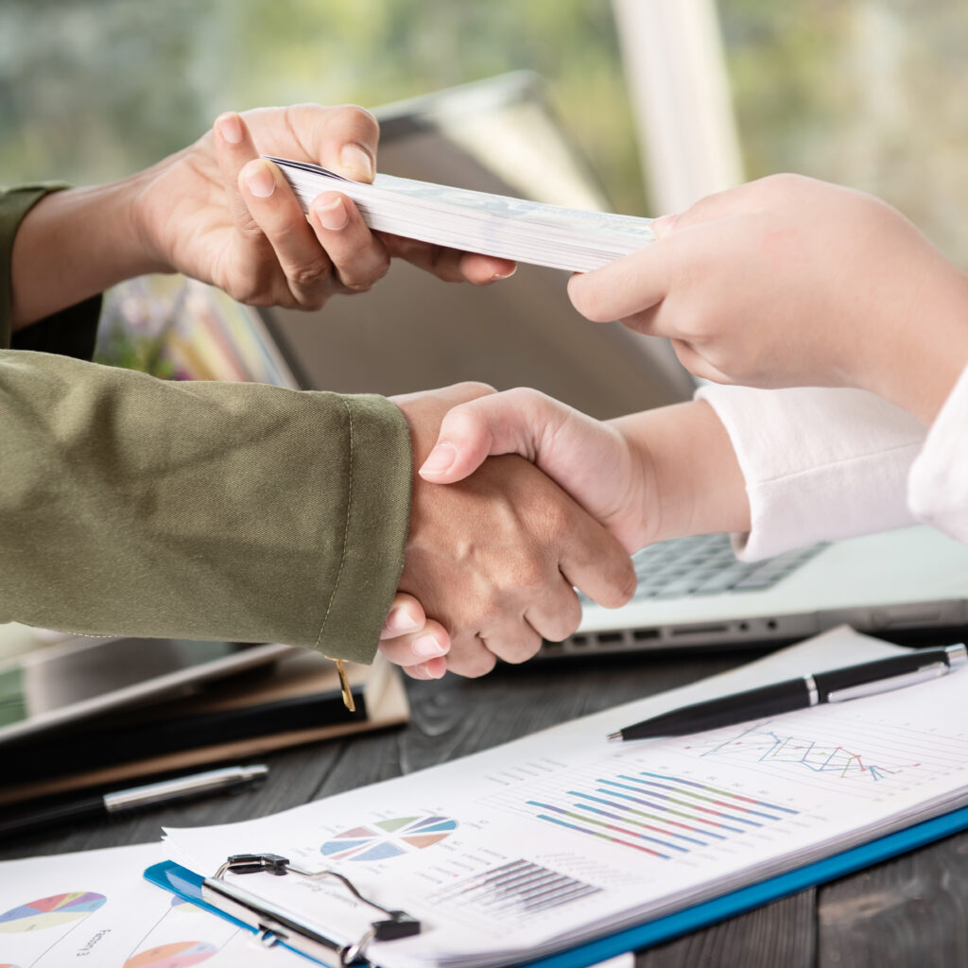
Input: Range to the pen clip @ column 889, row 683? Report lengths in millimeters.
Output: 555 mm
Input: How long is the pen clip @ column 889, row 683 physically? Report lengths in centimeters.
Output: 4.3 cm
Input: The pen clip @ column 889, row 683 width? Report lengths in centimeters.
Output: 0.5 cm
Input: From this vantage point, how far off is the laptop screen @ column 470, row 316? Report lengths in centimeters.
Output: 87.6 cm
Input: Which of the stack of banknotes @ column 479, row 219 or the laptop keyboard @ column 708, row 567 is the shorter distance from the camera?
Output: the stack of banknotes
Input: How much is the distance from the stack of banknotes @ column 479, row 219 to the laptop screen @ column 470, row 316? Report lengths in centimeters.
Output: 35.3 cm
